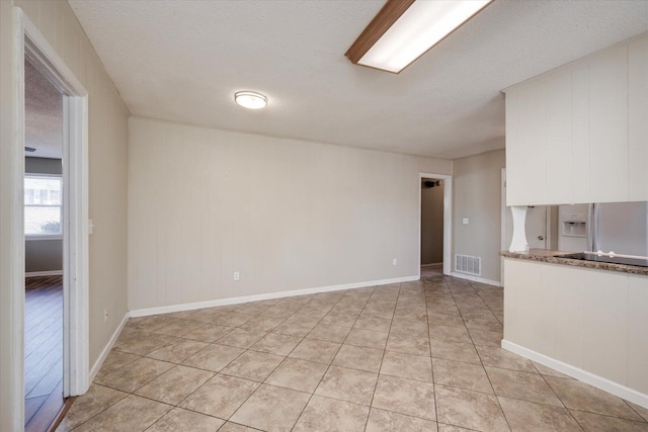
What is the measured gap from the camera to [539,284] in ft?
7.68

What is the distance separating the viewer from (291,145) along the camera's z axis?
427cm

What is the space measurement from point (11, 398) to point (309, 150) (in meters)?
3.89

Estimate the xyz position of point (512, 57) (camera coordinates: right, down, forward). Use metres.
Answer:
(1.43, -1.21, 2.06)

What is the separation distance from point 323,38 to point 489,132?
122 inches

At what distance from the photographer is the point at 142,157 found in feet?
11.1

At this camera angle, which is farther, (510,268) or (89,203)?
(510,268)

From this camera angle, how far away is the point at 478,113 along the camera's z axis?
126 inches

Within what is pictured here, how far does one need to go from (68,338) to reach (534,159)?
152 inches

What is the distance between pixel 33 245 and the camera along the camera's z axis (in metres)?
5.57

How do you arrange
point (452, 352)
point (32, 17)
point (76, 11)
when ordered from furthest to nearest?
point (452, 352) > point (76, 11) > point (32, 17)

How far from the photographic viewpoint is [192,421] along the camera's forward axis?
1.67 meters

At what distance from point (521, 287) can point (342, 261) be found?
2.68 meters

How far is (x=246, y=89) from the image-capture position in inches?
104

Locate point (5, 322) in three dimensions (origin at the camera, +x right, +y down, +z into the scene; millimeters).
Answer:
(-1265, 422, 1080)

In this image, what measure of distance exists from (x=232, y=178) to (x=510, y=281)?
3512 millimetres

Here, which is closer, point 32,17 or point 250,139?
point 32,17

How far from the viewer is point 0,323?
1.05 meters

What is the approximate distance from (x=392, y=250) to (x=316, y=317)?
234 centimetres

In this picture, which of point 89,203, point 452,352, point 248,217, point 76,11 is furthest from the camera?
point 248,217

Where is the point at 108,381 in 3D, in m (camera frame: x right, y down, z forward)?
(-1.62, 1.25, 2.05)

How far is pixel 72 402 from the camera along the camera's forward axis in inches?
71.9

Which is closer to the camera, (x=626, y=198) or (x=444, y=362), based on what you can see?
(x=626, y=198)
